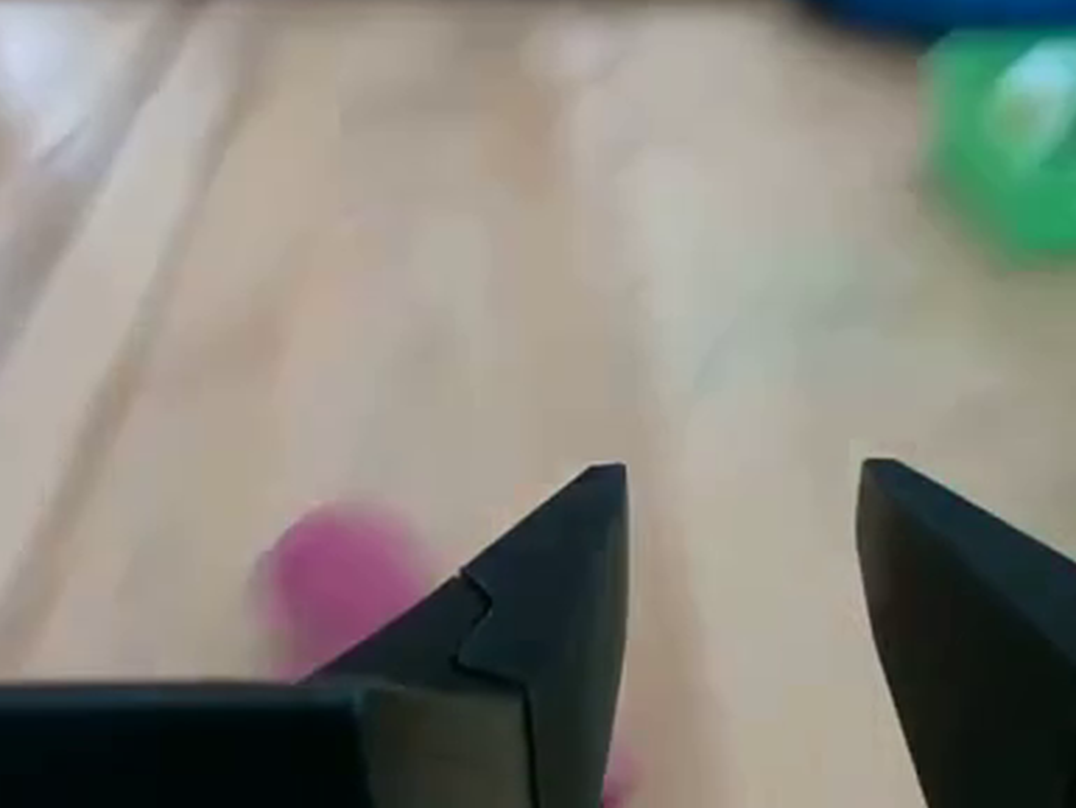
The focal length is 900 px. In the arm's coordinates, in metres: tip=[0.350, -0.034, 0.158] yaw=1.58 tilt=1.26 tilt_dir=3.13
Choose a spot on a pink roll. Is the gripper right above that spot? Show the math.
Pink roll: at (345, 582)
Going straight down, the gripper lands: below the image
Error right in the image ≈ -0.080 m
Error up in the image ≈ 0.065 m
Image right, in the arm's axes = (cos(yaw), sin(yaw)) = (cos(1.58), sin(1.58)) = (-0.009, 1.000)
Image up, in the arm's axes = (-sin(yaw), cos(yaw)) = (-1.000, -0.009)
Move = error right × image right + error up × image up = -0.080 × (-0.009, 1.000) + 0.065 × (-1.000, -0.009) = (-0.064, -0.081) m
Target = tip + move = (0.350, -0.034) + (-0.064, -0.081) = (0.286, -0.115) m
Distance to move = √((-0.064)² + (-0.081)²) = 0.103 m
Lined up (within 0.02 m)? 0.103 ≥ 0.02, so no
